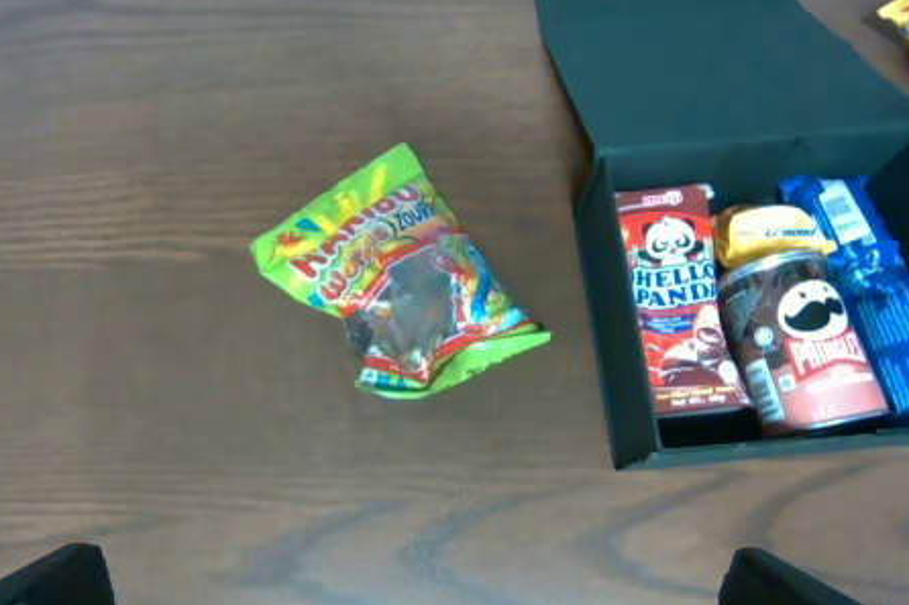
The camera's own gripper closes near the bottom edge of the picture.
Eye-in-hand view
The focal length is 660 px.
Distance from the end of the fingers to the yellow snack packet at (759, 231), please.
a) 38.6 centimetres
b) 70.6 centimetres
c) 21.1 centimetres
=> a) 38.6 centimetres
Distance from the end of the fingers to the blue packet at (881, 288), please.
a) 83.1 centimetres
b) 41.5 centimetres
=> b) 41.5 centimetres
Distance from the end of the fingers to the small snack can at (795, 343), please.
a) 19.0 centimetres
b) 35.1 centimetres
=> b) 35.1 centimetres
